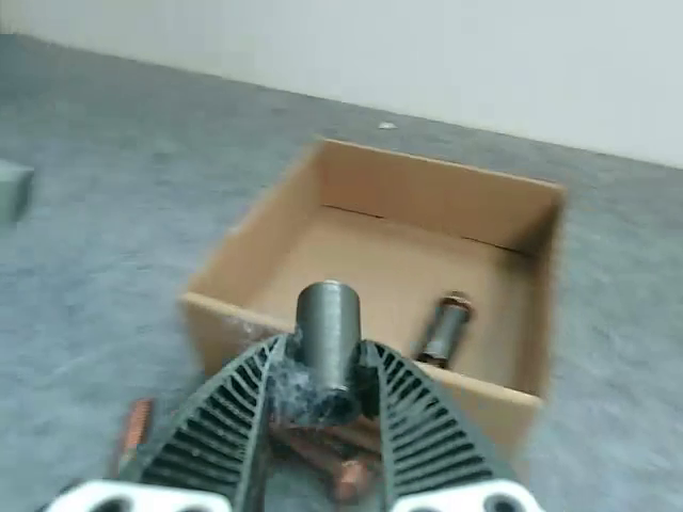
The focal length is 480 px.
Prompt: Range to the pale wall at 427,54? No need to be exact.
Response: 42 centimeters

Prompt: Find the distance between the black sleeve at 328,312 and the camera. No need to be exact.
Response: 12 centimeters

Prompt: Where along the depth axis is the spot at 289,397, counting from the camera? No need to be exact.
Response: 11 centimeters

